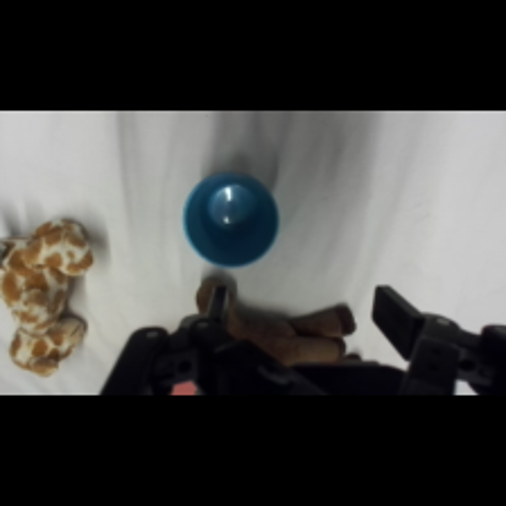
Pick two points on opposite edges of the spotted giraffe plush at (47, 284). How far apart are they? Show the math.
Actual span ≈ 16.3 cm
Endpoints: (47, 222), (47, 376)
Span in the image = 376 - 222 = 154 px
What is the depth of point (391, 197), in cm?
30.3
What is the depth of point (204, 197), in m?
0.270
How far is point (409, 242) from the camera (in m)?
0.318
